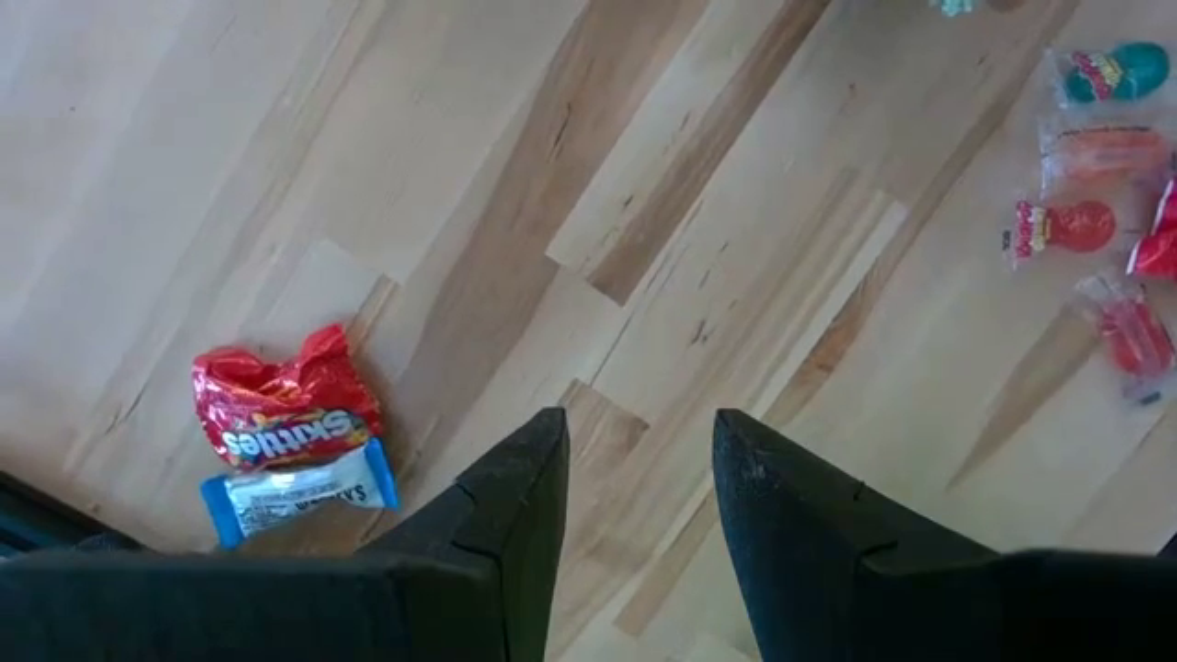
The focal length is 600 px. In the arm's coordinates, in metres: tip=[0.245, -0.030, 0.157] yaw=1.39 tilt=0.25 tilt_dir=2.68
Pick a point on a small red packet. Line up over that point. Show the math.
Small red packet: at (287, 412)
Where the gripper would land: (590, 335)
Offset right in the picture ≈ -0.131 m
Offset up in the picture ≈ -0.028 m
Picture right, in the arm's axes = (cos(yaw), sin(yaw)) = (cos(1.39), sin(1.39)) = (0.180, 0.984)
Picture up, in the arm's axes = (-sin(yaw), cos(yaw)) = (-0.984, 0.180)
Move = offset right × picture right + offset up × picture up = -0.131 × (0.180, 0.984) + (-0.028) × (-0.984, 0.180) = (0.004, -0.134) m
New position = tip + move = (0.245, -0.030) + (0.004, -0.134) = (0.249, -0.164) m
Distance to move = √(0.004² + (-0.134)²) = 0.134 m
Lined up to begin with (within 0.02 m)? 0.134 ≥ 0.02, so no
